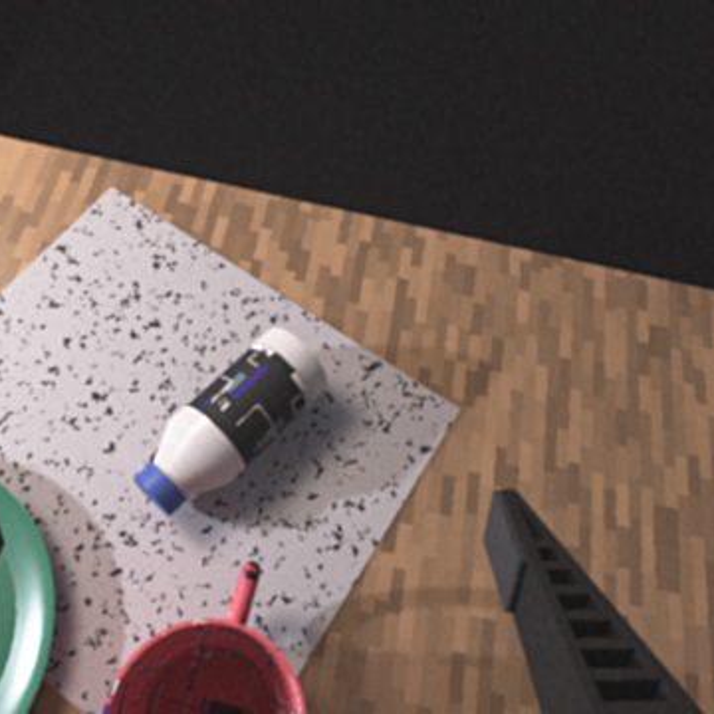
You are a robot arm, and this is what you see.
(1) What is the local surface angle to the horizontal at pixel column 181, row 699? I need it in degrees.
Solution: 0 degrees
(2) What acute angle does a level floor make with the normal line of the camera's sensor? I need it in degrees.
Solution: 63 degrees
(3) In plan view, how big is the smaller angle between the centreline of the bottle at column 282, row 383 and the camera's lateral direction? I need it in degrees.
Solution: 49 degrees
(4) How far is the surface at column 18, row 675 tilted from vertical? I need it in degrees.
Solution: 67 degrees
